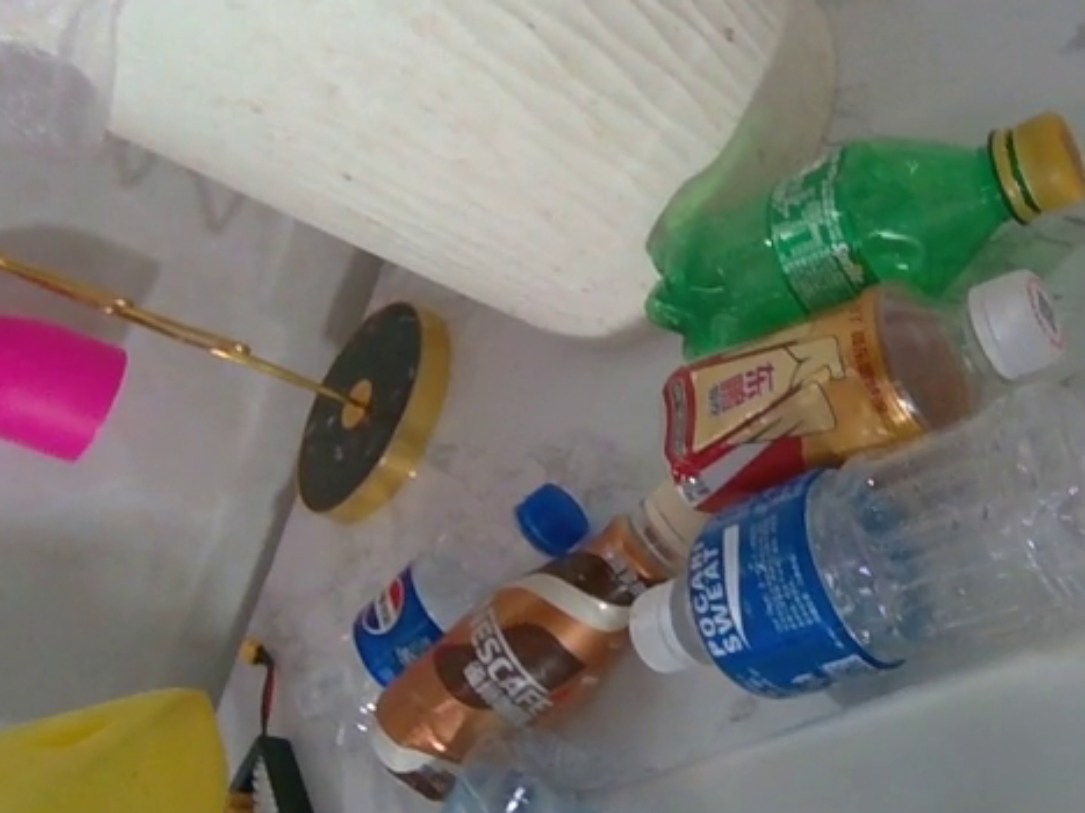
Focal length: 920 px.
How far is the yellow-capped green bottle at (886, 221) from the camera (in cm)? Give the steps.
Actual span ≈ 15.4 cm
Edge pixels: (660, 278), (1083, 172)
Span in the image = sqrt((1083 - 660)^2 + (278 - 172)^2) = 436 px
Depth = focal length * actual span / span in the image = 920 * 15.4 / 436 = 32.5 cm
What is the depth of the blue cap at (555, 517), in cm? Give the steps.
Actual span ≈ 2.8 cm
Edge pixels: (530, 542), (575, 498)
Span in the image = sqrt((575 - 530)^2 + (542 - 498)^2) = 63 px
Depth = focal length * actual span / span in the image = 920 * 2.8 / 63 = 40.9 cm
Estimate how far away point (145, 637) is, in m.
0.67
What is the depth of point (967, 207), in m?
0.30
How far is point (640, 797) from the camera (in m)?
0.27
